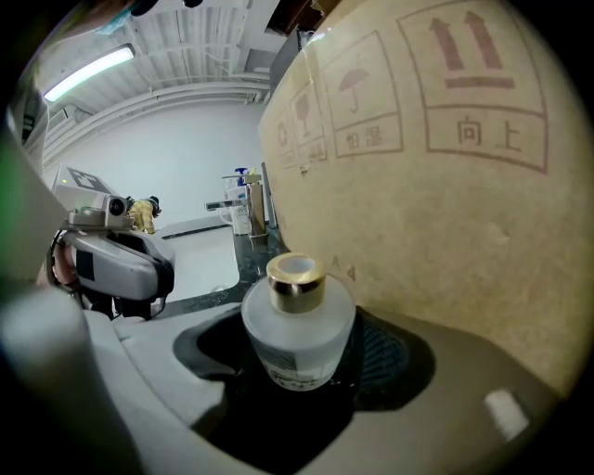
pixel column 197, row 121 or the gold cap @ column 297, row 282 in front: The gold cap @ column 297, row 282.
